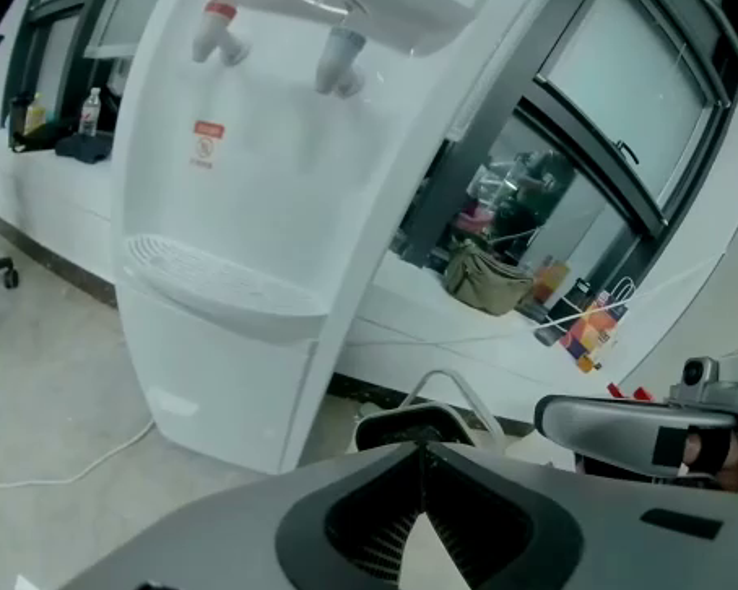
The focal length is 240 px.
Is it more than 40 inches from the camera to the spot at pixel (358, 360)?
No
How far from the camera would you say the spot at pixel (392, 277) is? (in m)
About 0.612 metres.
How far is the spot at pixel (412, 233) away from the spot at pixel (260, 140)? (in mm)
I get 576 millimetres.
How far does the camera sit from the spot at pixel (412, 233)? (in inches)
28.7 inches from the camera.
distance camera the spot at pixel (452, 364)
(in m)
The spot at pixel (452, 364) sits about 0.625 metres away.
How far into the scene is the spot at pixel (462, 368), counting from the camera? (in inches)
It's 24.8 inches away.
